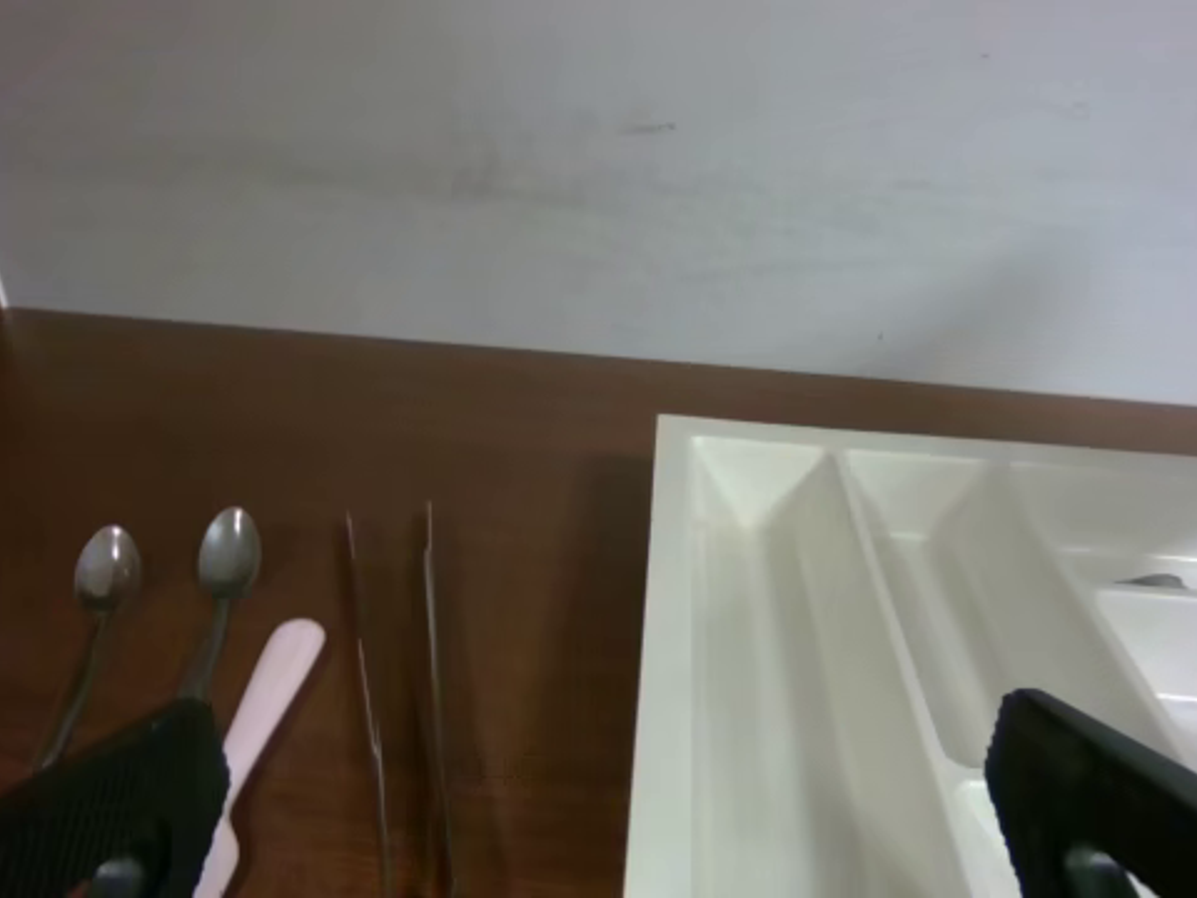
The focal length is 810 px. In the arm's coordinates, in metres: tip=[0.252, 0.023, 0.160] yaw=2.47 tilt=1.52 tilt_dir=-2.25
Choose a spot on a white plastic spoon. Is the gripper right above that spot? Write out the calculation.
White plastic spoon: at (293, 649)
Spot straight below the gripper: below the picture
Gap right in the picture: about -0.123 m
Gap up in the picture: about 0.184 m
Picture right, in the arm's axes = (cos(yaw), sin(yaw)) = (cos(2.47), sin(2.47)) = (-0.783, 0.622)
Picture up, in the arm's axes = (-sin(yaw), cos(yaw)) = (-0.622, -0.783)
Move = gap right * picture right + gap up * picture up = -0.123 * (-0.783, 0.622) + 0.184 * (-0.622, -0.783) = (-0.018, -0.221) m
New position = tip + move = (0.252, 0.023) + (-0.018, -0.221) = (0.234, -0.198) m
Distance to move = sqrt((-0.018)^2 + (-0.221)^2) = 0.222 m
Lined up (within 0.02 m)? 0.222 >= 0.02, so no
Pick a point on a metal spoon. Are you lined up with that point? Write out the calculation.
Metal spoon: at (108, 560)
Spot straight below the gripper: below the picture
Gap right in the picture: about -0.220 m
Gap up in the picture: about 0.225 m
Picture right, in the arm's axes = (cos(yaw), sin(yaw)) = (cos(2.47), sin(2.47)) = (-0.783, 0.622)
Picture up, in the arm's axes = (-sin(yaw), cos(yaw)) = (-0.622, -0.783)
Move = gap right * picture right + gap up * picture up = -0.220 * (-0.783, 0.622) + 0.225 * (-0.622, -0.783) = (0.032, -0.313) m
New position = tip + move = (0.252, 0.023) + (0.032, -0.313) = (0.284, -0.290) m
Distance to move = sqrt(0.032^2 + (-0.313)^2) = 0.315 m
Lined up (within 0.02 m)? 0.315 >= 0.02, so no
